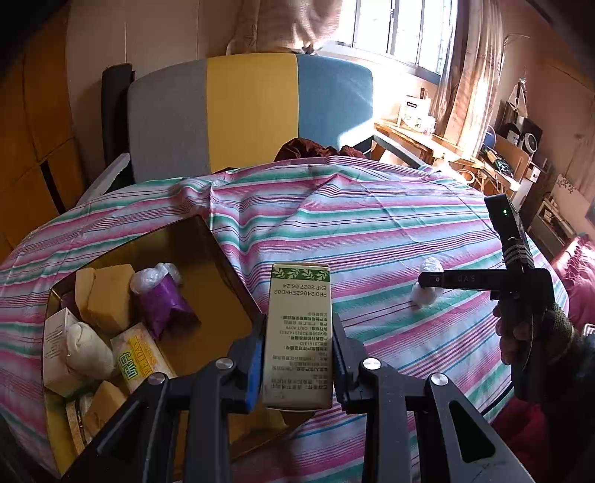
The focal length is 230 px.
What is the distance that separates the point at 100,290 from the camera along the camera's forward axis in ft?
0.631

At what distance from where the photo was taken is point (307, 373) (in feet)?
0.289

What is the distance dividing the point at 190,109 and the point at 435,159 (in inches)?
43.46

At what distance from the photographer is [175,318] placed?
23.7 centimetres

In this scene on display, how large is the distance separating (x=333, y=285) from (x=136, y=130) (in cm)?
101.5

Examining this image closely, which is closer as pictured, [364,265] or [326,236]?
[364,265]

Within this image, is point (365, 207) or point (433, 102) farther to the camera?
point (433, 102)

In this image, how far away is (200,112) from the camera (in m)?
0.722

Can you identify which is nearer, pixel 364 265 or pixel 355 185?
pixel 364 265

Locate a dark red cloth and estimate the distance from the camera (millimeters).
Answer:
[312,149], 666 millimeters

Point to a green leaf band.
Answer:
[301, 273]

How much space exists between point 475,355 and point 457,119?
166.3 cm

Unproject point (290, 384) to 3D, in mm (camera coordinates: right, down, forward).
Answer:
(-2, 52, 85)

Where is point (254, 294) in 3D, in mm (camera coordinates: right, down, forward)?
(-49, 41, 269)

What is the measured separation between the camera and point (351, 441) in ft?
0.504

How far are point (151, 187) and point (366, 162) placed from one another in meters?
0.530

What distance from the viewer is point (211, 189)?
15.62 inches

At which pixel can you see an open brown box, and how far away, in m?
[219,253], 0.258 m

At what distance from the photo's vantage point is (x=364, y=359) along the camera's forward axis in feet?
0.259

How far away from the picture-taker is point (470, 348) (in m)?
0.221
